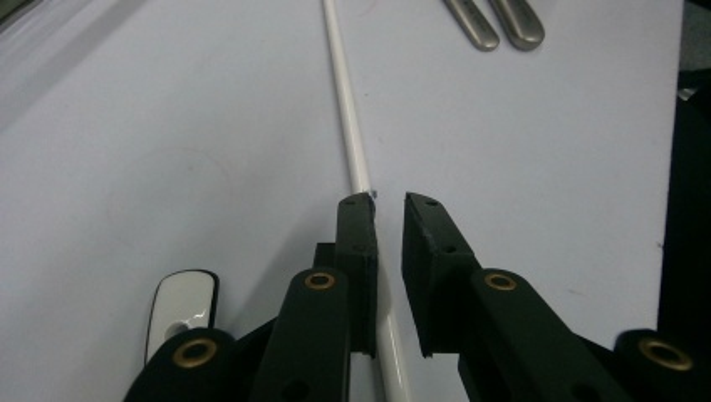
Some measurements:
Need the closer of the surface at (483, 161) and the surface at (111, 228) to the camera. the surface at (111, 228)
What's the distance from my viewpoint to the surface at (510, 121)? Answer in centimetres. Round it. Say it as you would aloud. fifteen centimetres
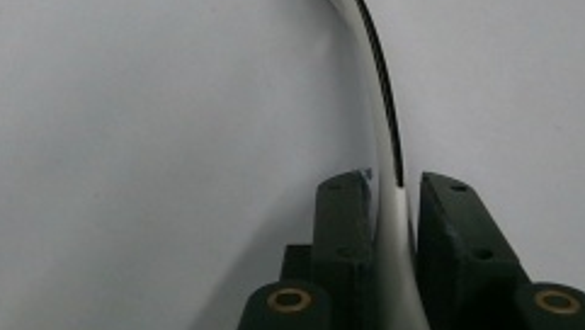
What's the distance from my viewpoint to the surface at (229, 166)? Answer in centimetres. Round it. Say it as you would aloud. twelve centimetres
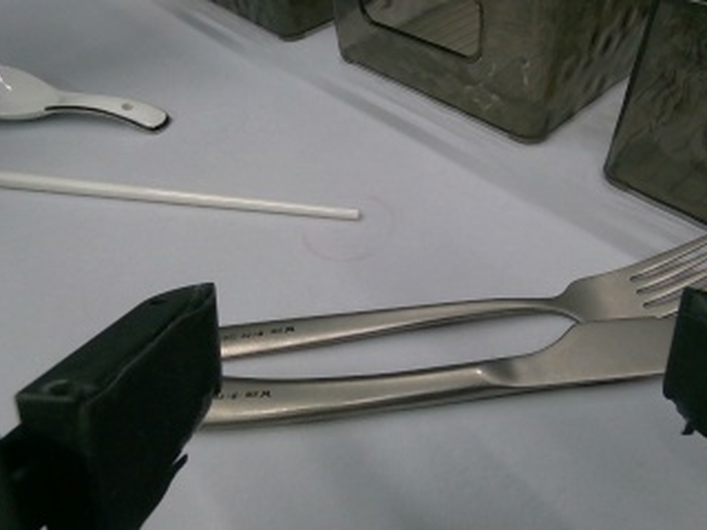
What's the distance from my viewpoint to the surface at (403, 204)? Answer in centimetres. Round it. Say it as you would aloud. twenty-one centimetres
